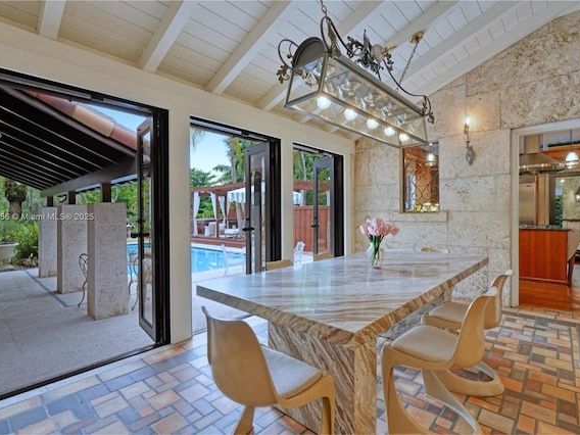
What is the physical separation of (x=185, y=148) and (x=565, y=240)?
596cm

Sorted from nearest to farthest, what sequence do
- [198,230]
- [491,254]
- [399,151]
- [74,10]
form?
[74,10], [491,254], [399,151], [198,230]

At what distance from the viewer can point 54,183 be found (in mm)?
5881

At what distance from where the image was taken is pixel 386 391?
163 cm

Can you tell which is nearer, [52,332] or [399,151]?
[52,332]

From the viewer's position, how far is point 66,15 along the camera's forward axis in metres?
2.11

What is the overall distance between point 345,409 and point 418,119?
249 cm

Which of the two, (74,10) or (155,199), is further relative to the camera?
(155,199)

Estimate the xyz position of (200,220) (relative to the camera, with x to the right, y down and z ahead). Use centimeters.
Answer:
(-383, 11, 1289)

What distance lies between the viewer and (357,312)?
126 cm

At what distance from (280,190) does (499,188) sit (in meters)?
2.80

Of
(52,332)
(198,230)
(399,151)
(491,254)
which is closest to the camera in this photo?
(52,332)

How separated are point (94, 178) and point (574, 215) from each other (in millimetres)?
10280

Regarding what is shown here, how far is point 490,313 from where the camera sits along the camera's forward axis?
1923 millimetres

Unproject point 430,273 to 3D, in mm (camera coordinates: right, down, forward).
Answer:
(964, 382, 2069)

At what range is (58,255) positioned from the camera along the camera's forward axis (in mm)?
4667

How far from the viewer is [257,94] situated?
11.6 feet

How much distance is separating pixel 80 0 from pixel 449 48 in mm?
3552

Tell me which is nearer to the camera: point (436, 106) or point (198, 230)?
point (436, 106)

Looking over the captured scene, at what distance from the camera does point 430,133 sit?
443 cm

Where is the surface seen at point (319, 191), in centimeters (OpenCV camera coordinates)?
(51, -46, 528)

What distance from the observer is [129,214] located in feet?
13.3

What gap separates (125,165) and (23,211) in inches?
69.3
